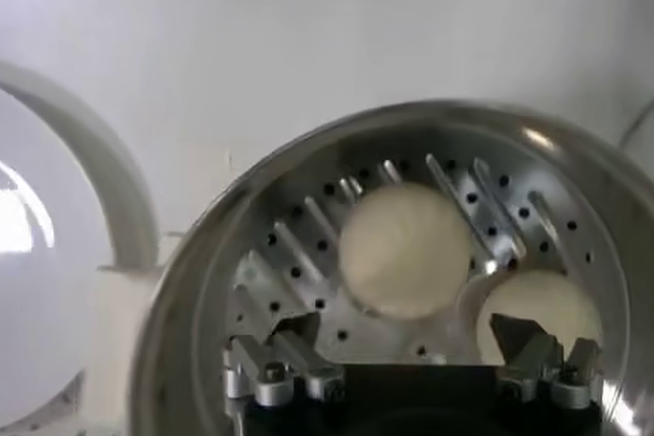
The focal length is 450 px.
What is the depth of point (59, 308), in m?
0.398
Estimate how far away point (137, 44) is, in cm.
38.0
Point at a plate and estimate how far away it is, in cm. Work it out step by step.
Location: (27, 239)
Edge pixels: (28, 110), (28, 413)
Size in the image = 413 - 110 = 303 px
Physical size ≈ 27.0 cm
Depth = focal length · physical size / size in the image = 450 · 27.0 / 303 = 40.1 cm
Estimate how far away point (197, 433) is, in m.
0.261
